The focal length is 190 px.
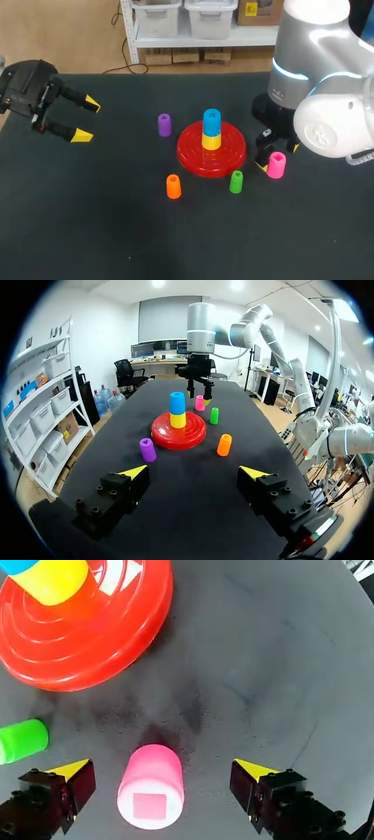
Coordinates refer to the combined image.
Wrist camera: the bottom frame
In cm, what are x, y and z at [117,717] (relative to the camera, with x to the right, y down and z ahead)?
(-4.9, 1.2, 13.0)

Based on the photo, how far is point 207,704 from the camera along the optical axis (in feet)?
0.448

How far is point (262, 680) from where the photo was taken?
141 millimetres

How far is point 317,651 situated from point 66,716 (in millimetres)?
226

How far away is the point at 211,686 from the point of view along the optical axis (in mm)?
137

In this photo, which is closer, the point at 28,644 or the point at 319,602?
the point at 28,644

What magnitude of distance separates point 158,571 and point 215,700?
0.335 ft

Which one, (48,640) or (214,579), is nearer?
(48,640)

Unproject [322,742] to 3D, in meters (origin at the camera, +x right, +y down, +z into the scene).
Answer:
(0.134, 0.042, 0.149)

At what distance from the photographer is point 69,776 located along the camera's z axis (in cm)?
7.4

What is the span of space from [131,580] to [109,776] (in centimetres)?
14.4

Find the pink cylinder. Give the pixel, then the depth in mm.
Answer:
(149,787), 80 mm

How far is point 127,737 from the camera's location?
0.131 metres

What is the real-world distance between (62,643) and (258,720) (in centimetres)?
15.1

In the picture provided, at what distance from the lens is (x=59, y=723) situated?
125mm

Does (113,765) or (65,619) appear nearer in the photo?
(65,619)

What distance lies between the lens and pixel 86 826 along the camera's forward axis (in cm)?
12.9

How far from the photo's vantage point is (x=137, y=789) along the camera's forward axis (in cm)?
8.0
